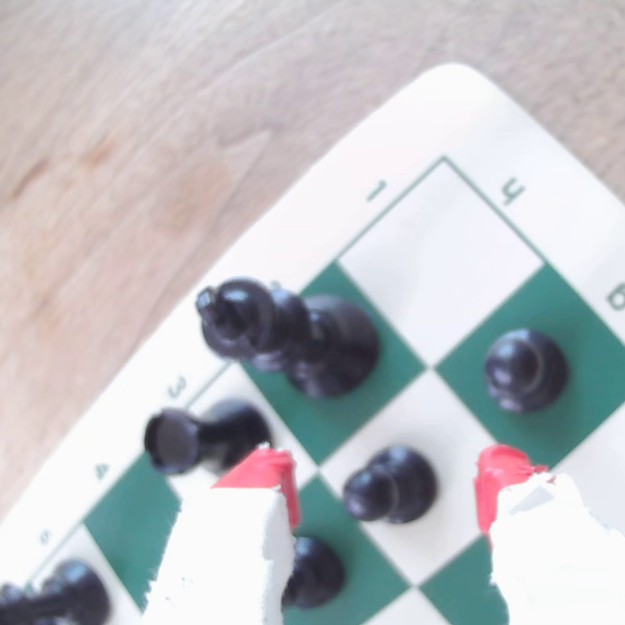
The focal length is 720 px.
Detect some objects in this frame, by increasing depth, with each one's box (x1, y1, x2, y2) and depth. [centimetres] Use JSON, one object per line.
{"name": "black chess pawn", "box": [484, 329, 568, 413], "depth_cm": 14.5}
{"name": "black chess pawn", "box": [144, 399, 271, 475], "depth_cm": 14.7}
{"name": "black chess pawn", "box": [343, 445, 438, 524], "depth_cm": 15.6}
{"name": "black chess pawn", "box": [282, 536, 345, 609], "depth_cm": 16.1}
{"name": "black chess pawn", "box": [196, 278, 379, 398], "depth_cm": 16.1}

